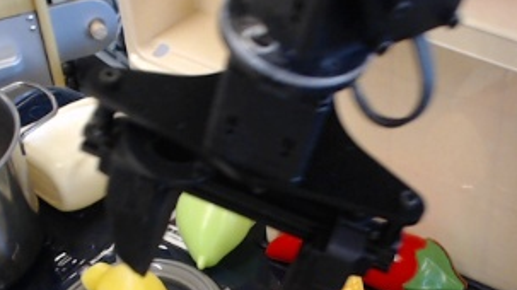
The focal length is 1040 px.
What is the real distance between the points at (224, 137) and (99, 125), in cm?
4.5
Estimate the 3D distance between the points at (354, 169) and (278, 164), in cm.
2.6
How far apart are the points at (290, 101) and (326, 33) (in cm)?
2.7
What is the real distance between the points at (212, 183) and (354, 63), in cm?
6.9
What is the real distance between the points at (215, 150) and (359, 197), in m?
0.042
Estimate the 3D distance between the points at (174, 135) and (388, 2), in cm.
8.1
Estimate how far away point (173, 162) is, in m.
0.305
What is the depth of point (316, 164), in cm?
29.7
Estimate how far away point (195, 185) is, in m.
0.308
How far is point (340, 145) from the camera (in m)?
0.304
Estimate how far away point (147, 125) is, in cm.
28.9
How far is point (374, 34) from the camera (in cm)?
24.3
